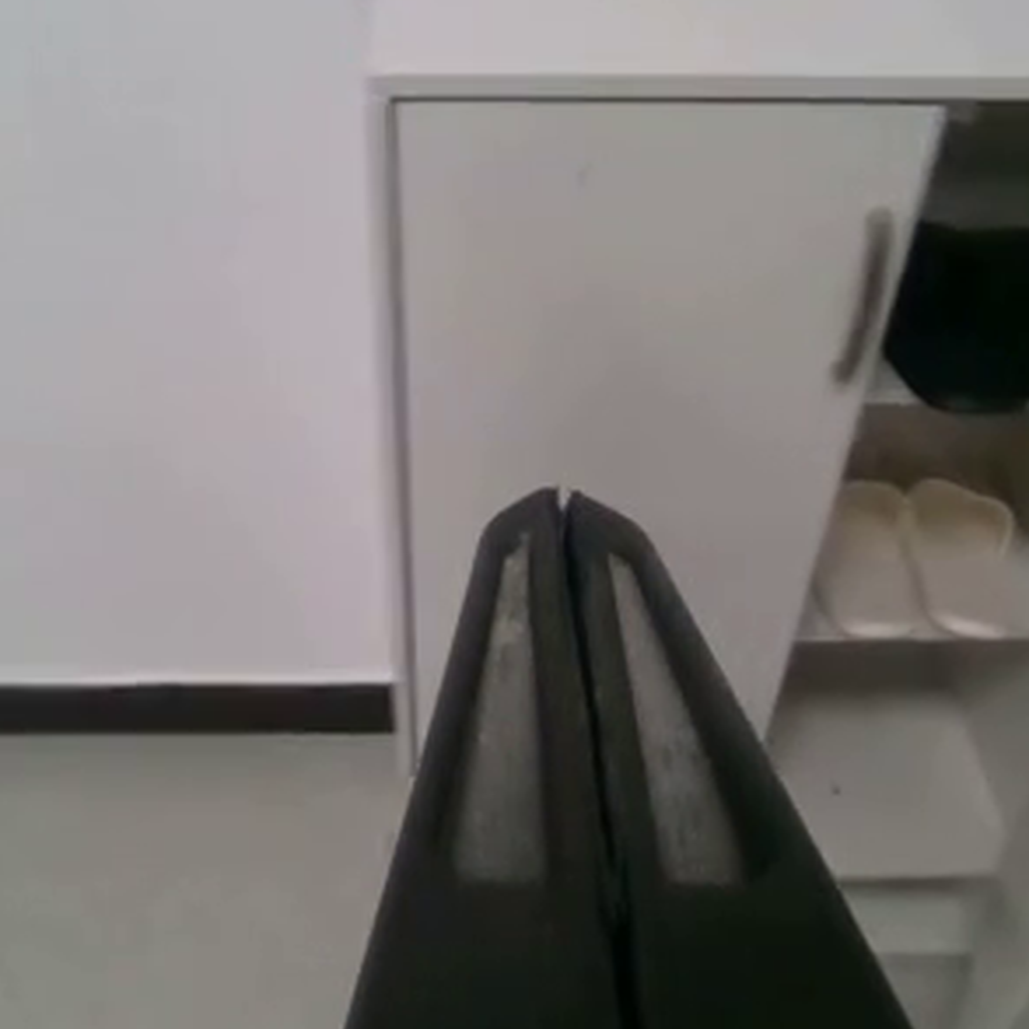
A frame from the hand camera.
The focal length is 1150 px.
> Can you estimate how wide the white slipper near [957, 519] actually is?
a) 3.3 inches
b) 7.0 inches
a)
